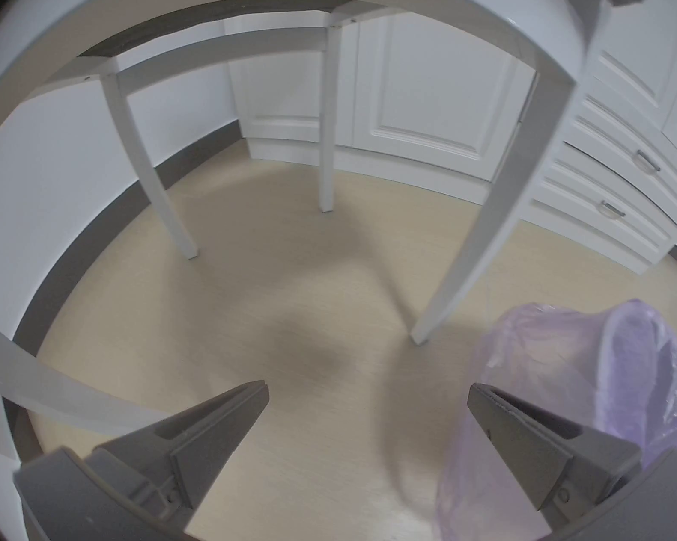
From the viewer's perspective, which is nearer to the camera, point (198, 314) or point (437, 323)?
point (437, 323)

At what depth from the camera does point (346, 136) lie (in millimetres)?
569

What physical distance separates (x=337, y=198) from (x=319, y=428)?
0.512m

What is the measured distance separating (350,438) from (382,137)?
65.2cm

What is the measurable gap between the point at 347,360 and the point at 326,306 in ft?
0.326

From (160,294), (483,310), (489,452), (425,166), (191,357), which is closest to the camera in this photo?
(489,452)

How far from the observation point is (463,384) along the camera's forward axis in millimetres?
277

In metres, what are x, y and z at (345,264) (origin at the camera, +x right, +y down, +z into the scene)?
(0.014, -0.012, 0.430)

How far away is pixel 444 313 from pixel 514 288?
11.25 inches

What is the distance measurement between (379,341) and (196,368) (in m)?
0.296

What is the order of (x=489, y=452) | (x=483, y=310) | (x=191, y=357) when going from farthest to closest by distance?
(x=483, y=310), (x=191, y=357), (x=489, y=452)

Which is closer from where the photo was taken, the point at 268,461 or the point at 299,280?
the point at 268,461

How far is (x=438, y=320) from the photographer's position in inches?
9.97

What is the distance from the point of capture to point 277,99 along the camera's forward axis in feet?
1.782

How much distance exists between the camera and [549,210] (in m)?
0.468

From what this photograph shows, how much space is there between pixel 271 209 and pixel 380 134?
347 mm

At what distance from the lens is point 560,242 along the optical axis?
0.477 metres

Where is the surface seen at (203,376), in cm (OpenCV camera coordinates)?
(-21.3, 16.0, 29.8)

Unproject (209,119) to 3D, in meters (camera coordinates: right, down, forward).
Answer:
(-0.509, -0.578, 0.702)

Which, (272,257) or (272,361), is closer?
(272,361)

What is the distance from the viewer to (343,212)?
1.747 feet

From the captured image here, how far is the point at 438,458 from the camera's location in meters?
0.217

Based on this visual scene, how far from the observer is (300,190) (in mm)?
603
